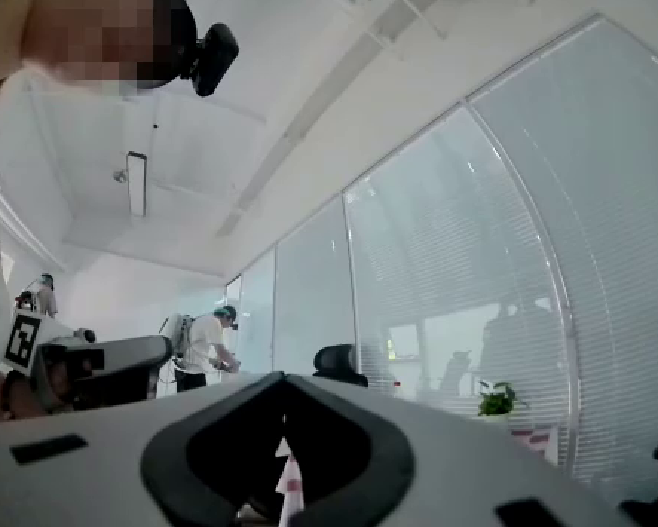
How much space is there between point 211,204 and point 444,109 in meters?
3.367

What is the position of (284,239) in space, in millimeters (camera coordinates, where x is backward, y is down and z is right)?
(-2440, -267, -492)

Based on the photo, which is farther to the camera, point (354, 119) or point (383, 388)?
point (354, 119)

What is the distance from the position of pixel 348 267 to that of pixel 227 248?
325.3 cm

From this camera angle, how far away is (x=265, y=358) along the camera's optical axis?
87.64 inches

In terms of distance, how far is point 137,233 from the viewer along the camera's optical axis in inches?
119.66

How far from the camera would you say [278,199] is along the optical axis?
2.732 meters

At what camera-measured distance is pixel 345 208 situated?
5.867ft

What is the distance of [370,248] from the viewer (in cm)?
151.3

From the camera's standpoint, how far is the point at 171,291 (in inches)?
126.13

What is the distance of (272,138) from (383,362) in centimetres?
247.2

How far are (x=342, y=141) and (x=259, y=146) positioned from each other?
3.745 feet

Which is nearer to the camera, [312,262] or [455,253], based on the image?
[455,253]

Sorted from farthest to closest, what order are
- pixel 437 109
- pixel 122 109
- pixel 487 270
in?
pixel 122 109
pixel 437 109
pixel 487 270

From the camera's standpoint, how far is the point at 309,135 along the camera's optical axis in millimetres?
2434

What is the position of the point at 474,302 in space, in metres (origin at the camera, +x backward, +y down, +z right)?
(-0.969, 0.176, 0.682)

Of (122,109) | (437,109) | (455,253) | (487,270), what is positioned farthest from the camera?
(122,109)

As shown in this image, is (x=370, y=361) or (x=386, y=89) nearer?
(x=370, y=361)

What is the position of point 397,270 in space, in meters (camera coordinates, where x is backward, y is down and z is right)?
(-1.327, 0.044, 0.407)

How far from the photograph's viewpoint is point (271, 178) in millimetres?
3065

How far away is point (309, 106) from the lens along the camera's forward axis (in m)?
2.148

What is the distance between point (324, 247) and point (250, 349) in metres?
1.652

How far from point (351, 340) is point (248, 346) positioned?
1.707 m
